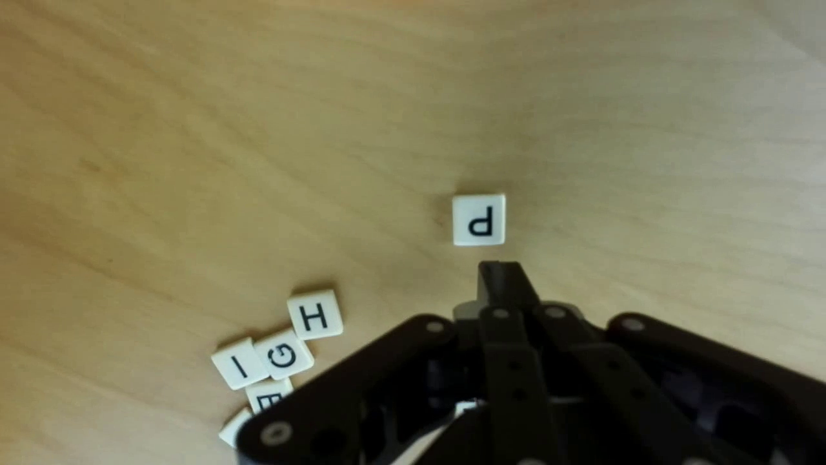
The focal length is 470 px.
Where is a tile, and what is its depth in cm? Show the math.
Location: (313, 305)
Edge pixels: (291, 320), (339, 310)
Span in the image = sqrt((339 - 291)**2 + (320 - 310)**2) = 49 px
Actual span ~ 2.0 cm
Distance from the camera = focal length * actual span / span in the image = 470 * 2.0 / 49 = 19.2 cm
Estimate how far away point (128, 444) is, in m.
0.217
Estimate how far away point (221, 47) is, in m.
0.159
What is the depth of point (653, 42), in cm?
15.2
